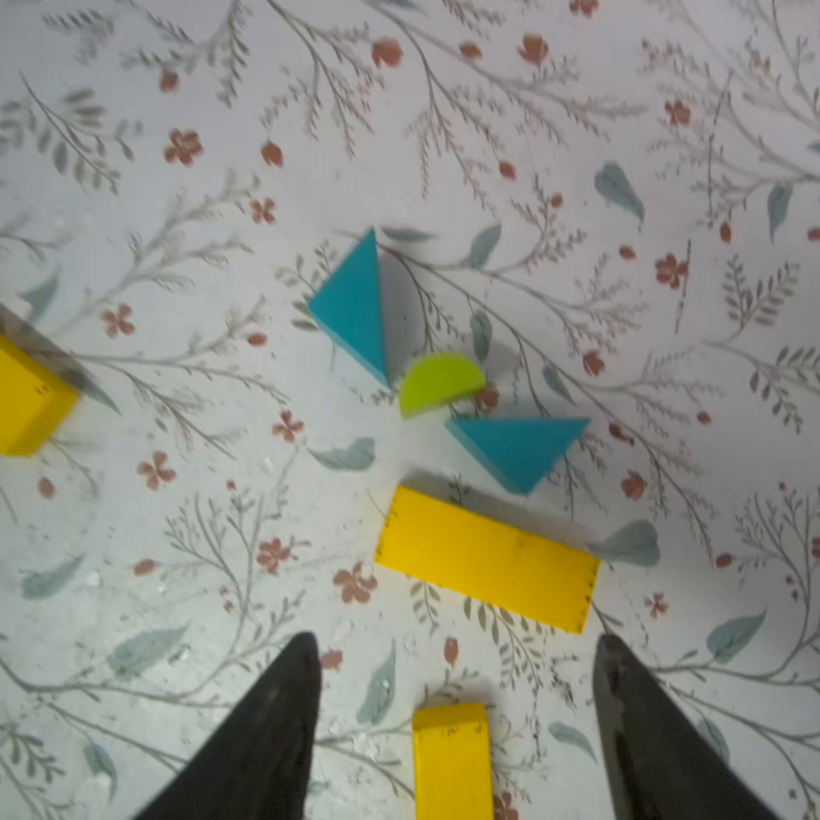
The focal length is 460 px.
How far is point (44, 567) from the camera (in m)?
0.183
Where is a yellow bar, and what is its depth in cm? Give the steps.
Position in the image: (442, 544)
Edge pixels: (385, 523), (590, 597)
Size in pixels = sqrt((590 - 385)**2 + (597 - 523)**2) = 218 px
Actual size ~ 8.9 cm
Depth = focal length * actual size / size in pixels = 460 * 8.9 / 218 = 18.8 cm
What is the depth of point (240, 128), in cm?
21.4
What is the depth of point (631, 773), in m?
0.080
